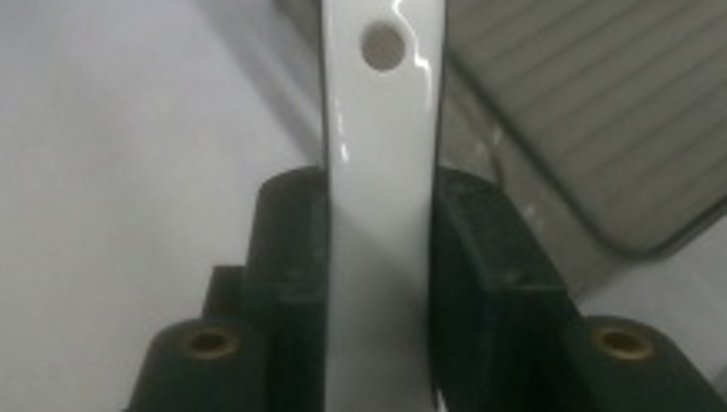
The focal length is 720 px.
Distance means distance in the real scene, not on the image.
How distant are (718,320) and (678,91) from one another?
7.8 centimetres

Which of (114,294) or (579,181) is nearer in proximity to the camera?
(114,294)

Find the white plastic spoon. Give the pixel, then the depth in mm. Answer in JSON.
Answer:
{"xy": [380, 91], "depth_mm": 84}

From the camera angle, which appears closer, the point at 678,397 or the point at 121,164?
the point at 678,397

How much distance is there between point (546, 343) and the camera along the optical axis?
0.241 feet

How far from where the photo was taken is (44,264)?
0.717 feet

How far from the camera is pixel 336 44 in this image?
8.2cm

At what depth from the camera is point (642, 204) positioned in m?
0.238

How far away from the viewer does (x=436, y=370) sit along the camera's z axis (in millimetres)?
89

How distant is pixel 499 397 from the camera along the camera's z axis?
7.5cm

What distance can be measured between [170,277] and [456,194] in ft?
0.495

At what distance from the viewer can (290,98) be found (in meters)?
0.245

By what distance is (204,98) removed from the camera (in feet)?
0.795

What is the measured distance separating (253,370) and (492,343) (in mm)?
24

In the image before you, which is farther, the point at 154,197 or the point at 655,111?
the point at 655,111

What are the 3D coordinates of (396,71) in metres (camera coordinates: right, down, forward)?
(0.004, -0.016, 0.084)

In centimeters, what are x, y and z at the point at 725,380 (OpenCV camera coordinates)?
(10.6, 5.1, 22.3)

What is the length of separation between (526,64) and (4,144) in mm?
179
